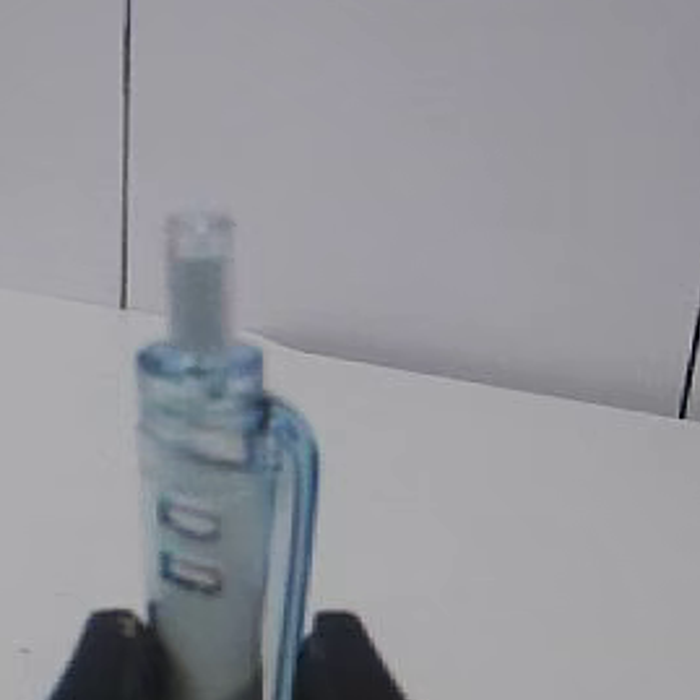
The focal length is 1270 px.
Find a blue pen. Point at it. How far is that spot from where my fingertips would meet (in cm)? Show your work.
Where the fingertips would meet: pixel (212, 647), depth ≈ 12.1 cm
Blue pen: pixel (230, 461), depth ≈ 10.5 cm
Forward = object depth - fingertip depth = 10.5 - 12.1 = -1.6 cm
Right of the fingertips ≈ 0.2 cm
Down from the fingertips ≈ -1.9 cm
Distance = sqrt(forward^2 + right^2 + down^2) = sqrt((-1.6)^2 + 0.2^2 + (-1.9)^2) = 2.5 cm
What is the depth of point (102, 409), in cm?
79.1
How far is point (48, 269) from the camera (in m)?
1.01
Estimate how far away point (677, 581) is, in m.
0.61
